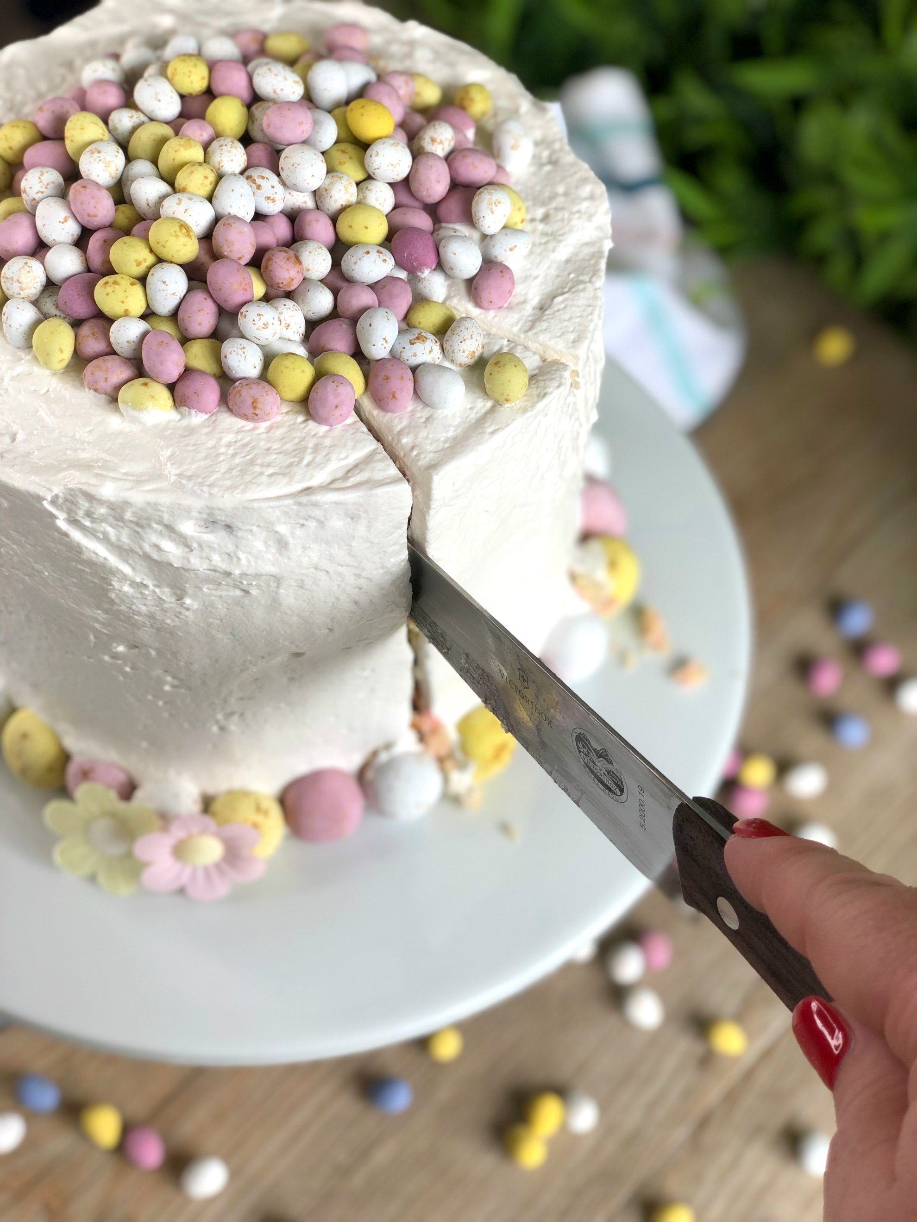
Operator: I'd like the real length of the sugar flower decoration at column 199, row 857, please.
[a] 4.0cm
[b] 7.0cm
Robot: a
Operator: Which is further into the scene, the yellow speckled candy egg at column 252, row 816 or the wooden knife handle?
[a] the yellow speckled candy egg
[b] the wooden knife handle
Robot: a
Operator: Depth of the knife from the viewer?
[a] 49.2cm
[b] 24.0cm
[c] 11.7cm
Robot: a
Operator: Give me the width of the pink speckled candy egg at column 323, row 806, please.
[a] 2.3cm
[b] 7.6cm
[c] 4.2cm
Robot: a
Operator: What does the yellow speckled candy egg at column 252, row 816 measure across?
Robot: 2.5cm
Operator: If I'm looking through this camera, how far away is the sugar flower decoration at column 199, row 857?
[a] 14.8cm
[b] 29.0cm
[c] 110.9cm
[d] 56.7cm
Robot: d
